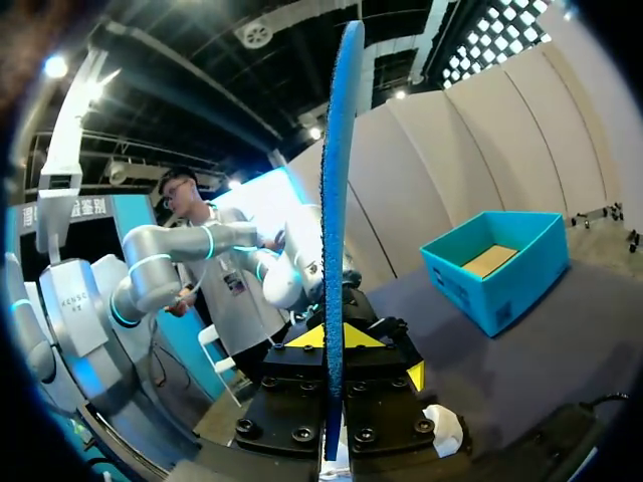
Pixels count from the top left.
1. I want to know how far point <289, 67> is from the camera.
339.3 cm.
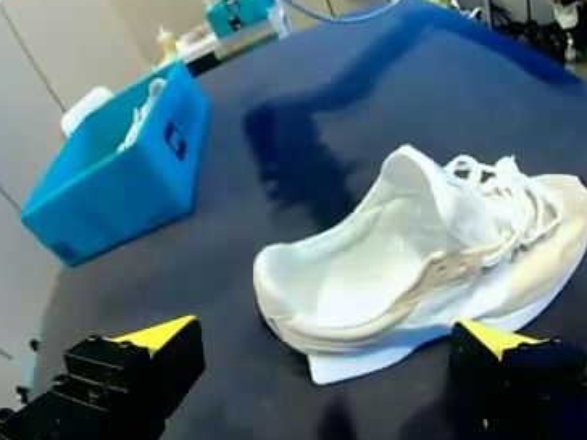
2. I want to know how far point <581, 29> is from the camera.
126.1 cm.
